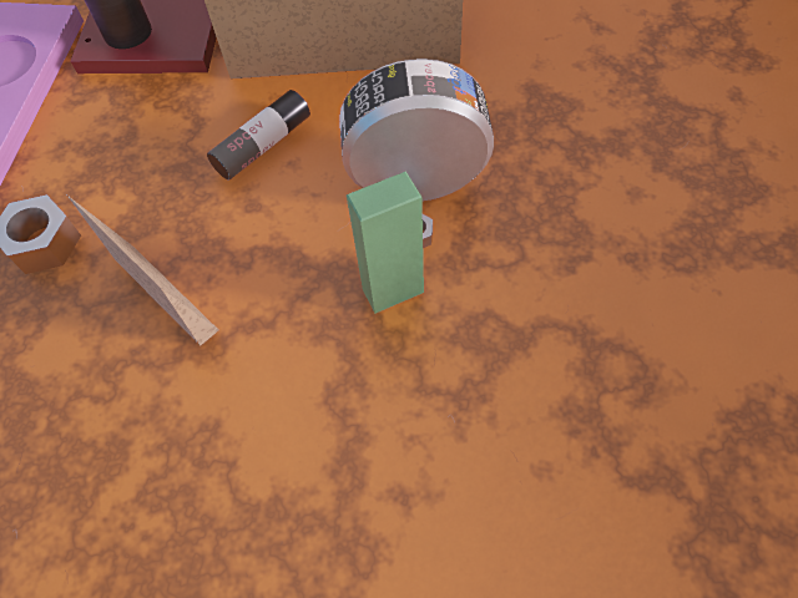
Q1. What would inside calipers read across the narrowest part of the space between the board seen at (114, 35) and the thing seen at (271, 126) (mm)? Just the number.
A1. 70

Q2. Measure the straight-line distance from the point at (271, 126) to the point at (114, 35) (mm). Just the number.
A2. 143

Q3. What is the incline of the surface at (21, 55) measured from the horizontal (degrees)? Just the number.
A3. 0

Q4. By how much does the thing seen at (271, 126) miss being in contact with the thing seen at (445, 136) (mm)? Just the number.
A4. 52

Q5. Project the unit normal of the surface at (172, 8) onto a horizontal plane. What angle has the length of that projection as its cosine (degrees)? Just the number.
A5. 90

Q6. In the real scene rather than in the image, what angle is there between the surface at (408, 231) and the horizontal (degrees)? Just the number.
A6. 90

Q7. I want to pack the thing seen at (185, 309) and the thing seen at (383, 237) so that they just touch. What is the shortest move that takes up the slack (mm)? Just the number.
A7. 83

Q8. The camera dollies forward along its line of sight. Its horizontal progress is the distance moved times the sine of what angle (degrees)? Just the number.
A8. 29

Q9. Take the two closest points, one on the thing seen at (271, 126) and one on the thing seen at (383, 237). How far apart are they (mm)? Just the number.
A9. 115

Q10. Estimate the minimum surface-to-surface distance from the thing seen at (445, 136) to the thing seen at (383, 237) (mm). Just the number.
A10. 46

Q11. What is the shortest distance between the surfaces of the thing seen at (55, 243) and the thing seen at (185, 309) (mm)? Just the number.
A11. 29

